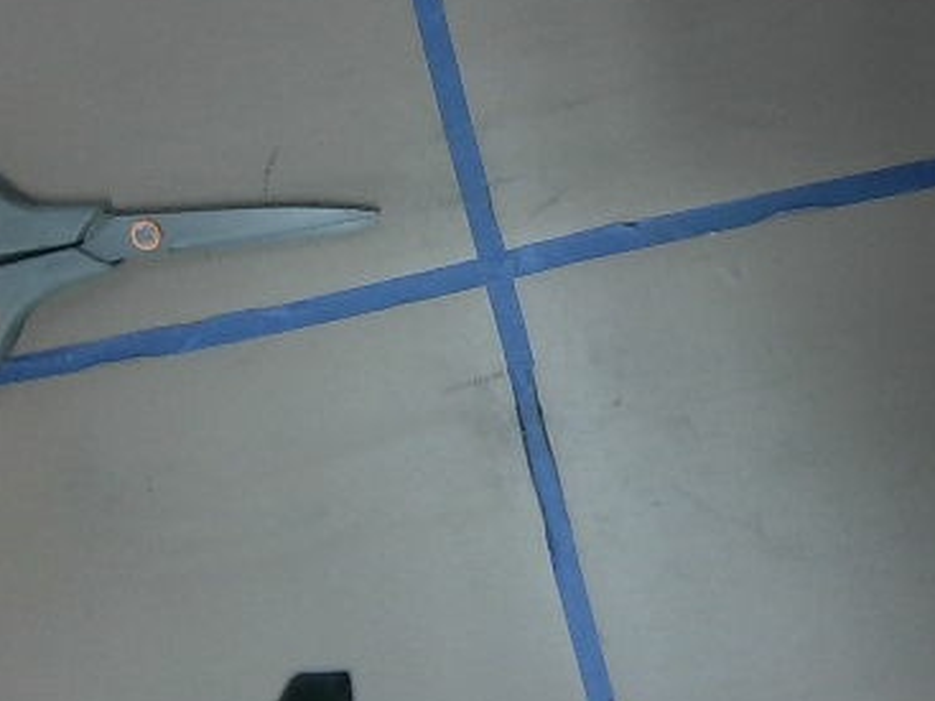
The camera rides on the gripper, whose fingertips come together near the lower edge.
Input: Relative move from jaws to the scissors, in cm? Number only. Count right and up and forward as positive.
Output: [-22.3, 3.8, 26.8]
